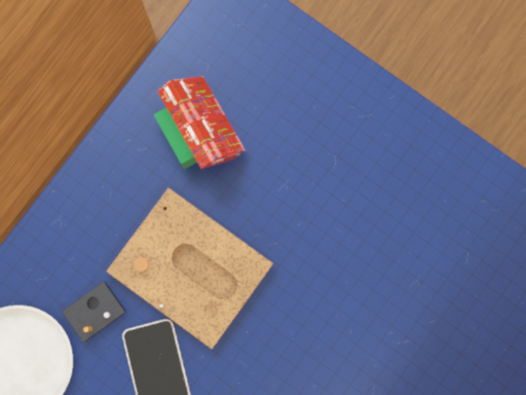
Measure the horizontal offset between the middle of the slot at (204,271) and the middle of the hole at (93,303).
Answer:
15.9 centimetres
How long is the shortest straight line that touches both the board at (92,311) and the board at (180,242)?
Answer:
1.3 centimetres
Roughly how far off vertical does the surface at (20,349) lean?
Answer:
90 degrees
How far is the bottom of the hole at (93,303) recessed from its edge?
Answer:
1.1 centimetres
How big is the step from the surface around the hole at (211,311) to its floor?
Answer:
0.4 centimetres
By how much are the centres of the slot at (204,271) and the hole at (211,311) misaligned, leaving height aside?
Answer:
5.5 centimetres
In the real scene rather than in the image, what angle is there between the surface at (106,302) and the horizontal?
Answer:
0 degrees
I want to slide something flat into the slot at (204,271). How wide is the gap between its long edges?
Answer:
3.8 centimetres
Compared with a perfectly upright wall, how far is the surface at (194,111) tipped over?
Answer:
38 degrees
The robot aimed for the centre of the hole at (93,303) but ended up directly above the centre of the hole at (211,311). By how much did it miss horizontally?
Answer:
16.3 centimetres
